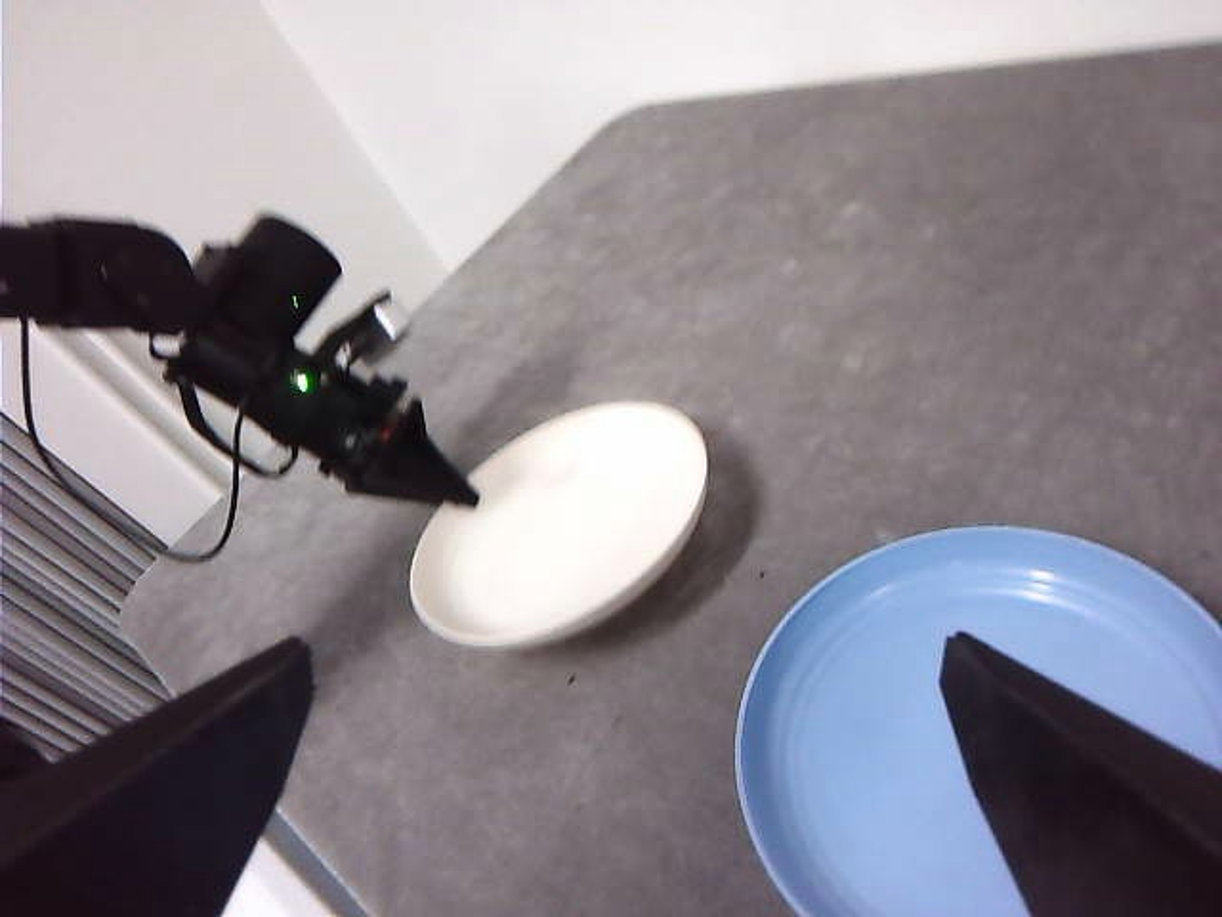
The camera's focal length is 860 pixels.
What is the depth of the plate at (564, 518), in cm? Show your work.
Real size ≈ 19.9 cm
Opposite edges: (425, 624), (699, 432)
Size in the image = √((699 − 425)² + (624 − 432)²) = 335 px
Distance from the camera = focal length × real size ÷ size in the image = 860 × 19.9 ÷ 335 = 51.1 cm
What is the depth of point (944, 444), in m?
0.482
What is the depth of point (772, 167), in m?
0.776
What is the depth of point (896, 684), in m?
0.392
